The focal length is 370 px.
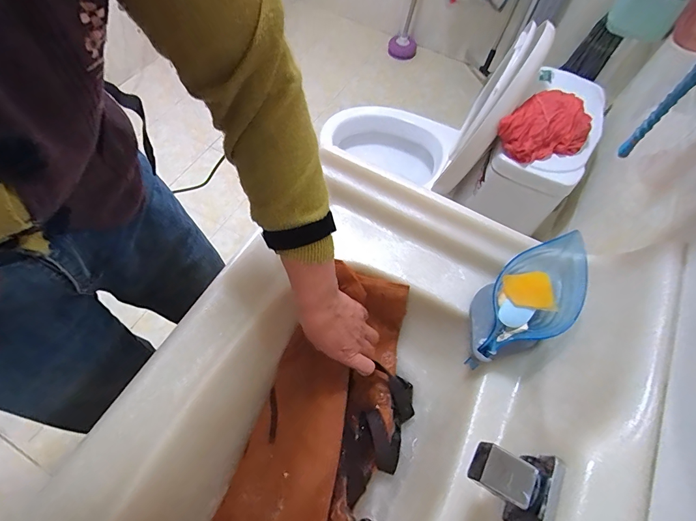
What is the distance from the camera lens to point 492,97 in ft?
2.617

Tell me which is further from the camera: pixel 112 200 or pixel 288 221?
pixel 112 200

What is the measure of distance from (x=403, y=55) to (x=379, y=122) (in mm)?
928

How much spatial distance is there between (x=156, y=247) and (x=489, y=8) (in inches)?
74.95

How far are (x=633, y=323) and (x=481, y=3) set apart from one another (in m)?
1.941

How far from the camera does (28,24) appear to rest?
18.7 cm

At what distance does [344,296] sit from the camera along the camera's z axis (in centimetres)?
46.3

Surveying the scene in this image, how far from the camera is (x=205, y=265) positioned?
2.156 ft

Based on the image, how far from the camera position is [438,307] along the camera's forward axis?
506 mm

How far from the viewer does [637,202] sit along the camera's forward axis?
676 mm

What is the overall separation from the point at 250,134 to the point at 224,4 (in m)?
0.096

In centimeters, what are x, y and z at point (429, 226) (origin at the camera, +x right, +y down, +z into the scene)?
(11.4, -4.8, 52.1)

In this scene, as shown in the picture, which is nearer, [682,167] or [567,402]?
[567,402]

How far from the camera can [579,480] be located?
0.969 ft

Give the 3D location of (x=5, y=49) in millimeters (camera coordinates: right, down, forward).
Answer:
(-176, -109, 191)

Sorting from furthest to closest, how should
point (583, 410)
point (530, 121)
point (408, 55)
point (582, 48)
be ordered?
point (408, 55)
point (582, 48)
point (530, 121)
point (583, 410)

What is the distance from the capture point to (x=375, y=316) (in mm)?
528

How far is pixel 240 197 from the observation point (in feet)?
5.170

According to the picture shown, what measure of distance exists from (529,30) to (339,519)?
3.096ft

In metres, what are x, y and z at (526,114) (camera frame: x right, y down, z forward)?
(0.362, -0.296, 0.754)

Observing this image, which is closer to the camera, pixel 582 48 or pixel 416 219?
pixel 416 219

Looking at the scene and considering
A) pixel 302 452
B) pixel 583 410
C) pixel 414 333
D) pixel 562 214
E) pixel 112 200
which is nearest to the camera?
pixel 583 410

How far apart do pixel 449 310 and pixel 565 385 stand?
0.157m
